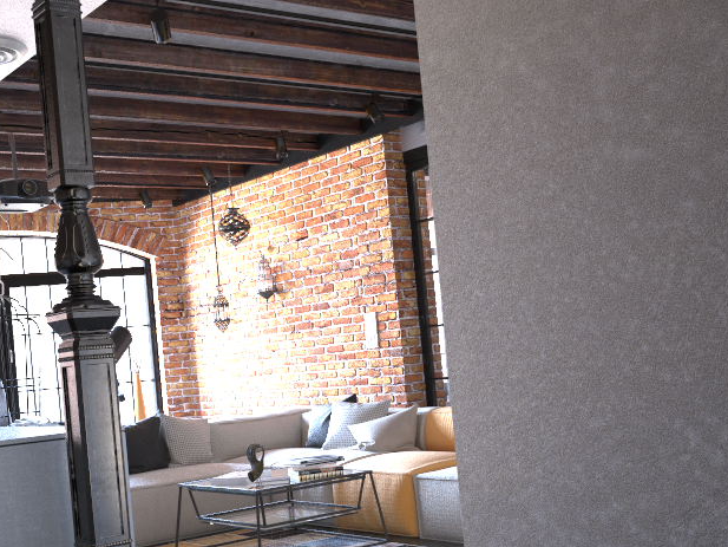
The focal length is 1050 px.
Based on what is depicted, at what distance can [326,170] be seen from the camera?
26.4 feet

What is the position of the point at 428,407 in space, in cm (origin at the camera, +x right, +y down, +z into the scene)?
(46, 95, 750)

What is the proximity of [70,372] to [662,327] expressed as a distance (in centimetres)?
234

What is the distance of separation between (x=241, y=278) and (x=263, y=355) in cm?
71

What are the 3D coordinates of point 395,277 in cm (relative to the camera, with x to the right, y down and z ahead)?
(22, 3, 747)

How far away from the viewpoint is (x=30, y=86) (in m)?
5.94

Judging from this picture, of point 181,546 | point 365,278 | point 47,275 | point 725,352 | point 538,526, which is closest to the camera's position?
point 725,352

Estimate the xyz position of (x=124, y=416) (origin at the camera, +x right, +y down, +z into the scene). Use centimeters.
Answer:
(-1071, 637, 4587)

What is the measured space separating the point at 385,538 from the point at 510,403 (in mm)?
4091

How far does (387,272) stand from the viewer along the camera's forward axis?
7537mm

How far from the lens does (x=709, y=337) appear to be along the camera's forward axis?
1593mm

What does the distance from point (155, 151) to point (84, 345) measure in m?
4.43

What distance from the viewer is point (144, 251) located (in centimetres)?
957

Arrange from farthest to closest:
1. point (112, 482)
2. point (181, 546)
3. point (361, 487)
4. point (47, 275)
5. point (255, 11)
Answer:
point (47, 275) → point (181, 546) → point (361, 487) → point (255, 11) → point (112, 482)

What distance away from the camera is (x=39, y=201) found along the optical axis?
260 inches

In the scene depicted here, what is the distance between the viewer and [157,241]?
9.63 metres

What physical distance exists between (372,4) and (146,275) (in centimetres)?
542

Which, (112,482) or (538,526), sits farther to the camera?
(112,482)

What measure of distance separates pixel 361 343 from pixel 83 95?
4.45 metres

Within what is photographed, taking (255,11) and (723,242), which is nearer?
(723,242)

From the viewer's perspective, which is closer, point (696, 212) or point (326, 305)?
point (696, 212)

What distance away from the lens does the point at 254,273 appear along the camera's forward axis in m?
8.80

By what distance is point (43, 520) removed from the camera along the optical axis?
3596 millimetres
